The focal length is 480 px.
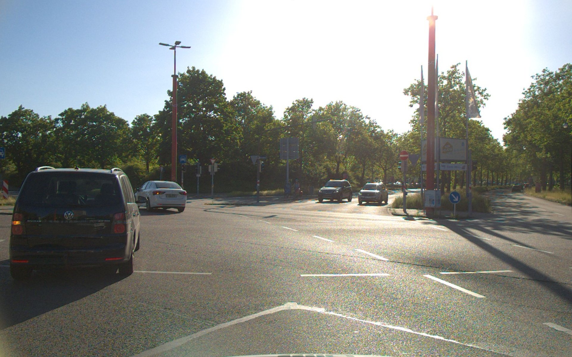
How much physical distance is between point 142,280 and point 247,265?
184cm

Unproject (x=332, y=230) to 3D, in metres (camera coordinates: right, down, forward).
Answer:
(1.24, 1.56, 14.42)

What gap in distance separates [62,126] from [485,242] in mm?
71865

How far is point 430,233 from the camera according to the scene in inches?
542

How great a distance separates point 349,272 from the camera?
756cm

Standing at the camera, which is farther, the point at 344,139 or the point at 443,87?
the point at 344,139

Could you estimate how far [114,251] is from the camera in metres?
6.47

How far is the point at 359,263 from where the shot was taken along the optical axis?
828 cm

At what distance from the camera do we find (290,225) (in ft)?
51.9

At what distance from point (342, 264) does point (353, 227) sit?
7.33 meters

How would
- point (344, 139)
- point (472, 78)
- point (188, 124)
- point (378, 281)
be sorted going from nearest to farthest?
point (378, 281), point (472, 78), point (188, 124), point (344, 139)

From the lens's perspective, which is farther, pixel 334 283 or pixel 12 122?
pixel 12 122

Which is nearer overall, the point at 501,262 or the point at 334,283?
the point at 334,283

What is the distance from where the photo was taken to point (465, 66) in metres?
35.0

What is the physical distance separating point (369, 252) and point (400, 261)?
1.23 metres

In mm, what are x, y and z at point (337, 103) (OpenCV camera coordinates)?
(7264, -10640, 74558)

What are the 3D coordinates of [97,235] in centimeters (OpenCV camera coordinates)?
(-256, 76, 637)

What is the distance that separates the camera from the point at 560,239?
42.1 ft

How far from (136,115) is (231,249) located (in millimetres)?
53172

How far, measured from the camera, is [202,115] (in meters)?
57.4

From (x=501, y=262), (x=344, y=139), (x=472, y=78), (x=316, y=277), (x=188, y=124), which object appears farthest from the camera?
(x=344, y=139)

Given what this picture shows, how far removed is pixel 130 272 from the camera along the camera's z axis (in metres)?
6.93

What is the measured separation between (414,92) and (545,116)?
21.2 meters
